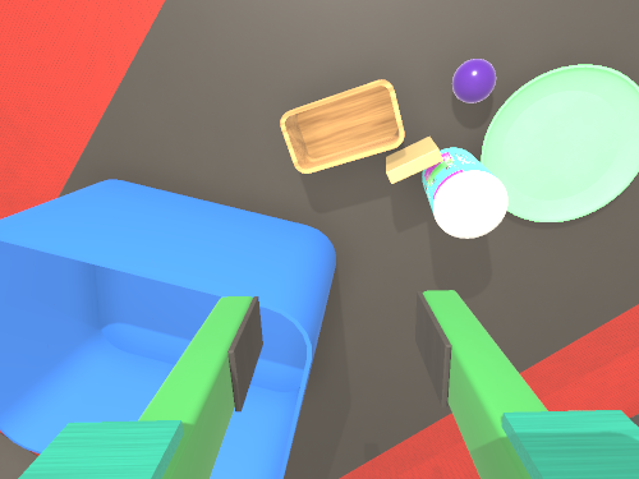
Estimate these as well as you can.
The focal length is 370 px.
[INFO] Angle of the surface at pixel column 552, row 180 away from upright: 90°
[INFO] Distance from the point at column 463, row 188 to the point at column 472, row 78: 12 centimeters
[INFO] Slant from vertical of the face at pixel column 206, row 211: 0°
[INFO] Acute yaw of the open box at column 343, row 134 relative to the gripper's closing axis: 16°
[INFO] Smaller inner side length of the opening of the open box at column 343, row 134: 6 centimeters
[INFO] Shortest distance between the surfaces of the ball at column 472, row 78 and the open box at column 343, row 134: 6 centimeters
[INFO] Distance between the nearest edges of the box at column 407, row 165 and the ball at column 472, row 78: 5 centimeters
